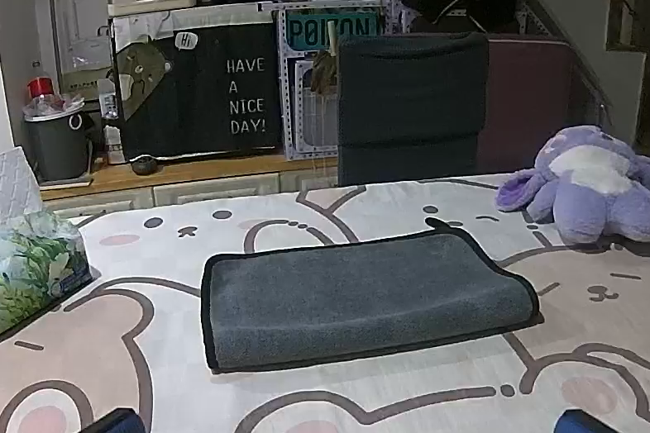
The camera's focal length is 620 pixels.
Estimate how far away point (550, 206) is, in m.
0.721
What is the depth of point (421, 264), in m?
0.637
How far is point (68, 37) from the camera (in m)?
2.285
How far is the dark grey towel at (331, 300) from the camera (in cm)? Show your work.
Actual size ~ 30.1 cm
Endpoints: (201, 322), (506, 271)
Apparent size = sqrt((506 - 201)**2 + (322 - 271)**2) = 309 px
Distance = focal length * actual size / apparent size = 620 * 30.1 / 309 = 60.4 cm
